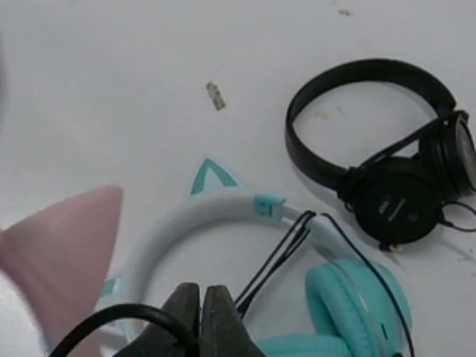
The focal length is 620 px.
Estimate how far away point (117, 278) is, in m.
0.455
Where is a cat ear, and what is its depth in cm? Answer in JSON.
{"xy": [209, 176], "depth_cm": 49.8}
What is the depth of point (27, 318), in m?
0.465
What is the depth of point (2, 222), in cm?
49.6
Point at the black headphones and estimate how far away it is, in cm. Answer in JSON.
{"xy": [397, 198], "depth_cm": 47.4}
